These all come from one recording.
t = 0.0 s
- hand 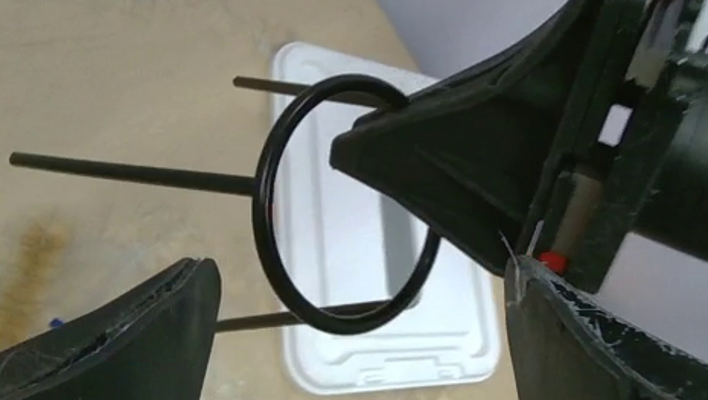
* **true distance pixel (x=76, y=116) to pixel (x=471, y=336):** 36 centimeters
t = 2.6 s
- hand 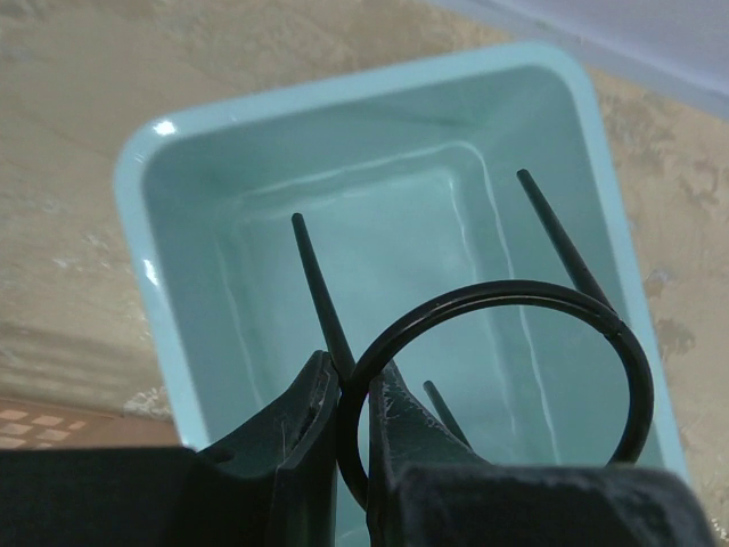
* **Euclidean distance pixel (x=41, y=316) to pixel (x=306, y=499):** 34 centimeters
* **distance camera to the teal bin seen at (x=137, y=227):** 20 centimeters
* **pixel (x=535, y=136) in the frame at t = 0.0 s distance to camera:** 19 centimeters
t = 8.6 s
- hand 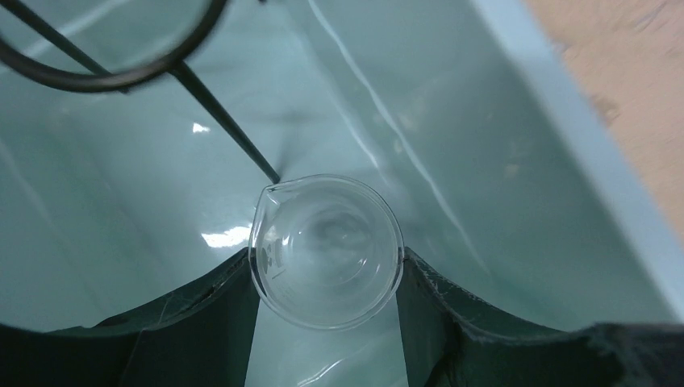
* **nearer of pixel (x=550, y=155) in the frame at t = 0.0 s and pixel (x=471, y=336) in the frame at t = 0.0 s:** pixel (x=550, y=155) in the frame at t = 0.0 s
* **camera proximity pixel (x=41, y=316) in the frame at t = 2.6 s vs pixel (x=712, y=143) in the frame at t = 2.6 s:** pixel (x=41, y=316) in the frame at t = 2.6 s
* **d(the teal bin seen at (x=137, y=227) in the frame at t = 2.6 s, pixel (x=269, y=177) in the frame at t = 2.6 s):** 10 centimeters
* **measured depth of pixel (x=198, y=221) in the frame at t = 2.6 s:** 27 centimeters
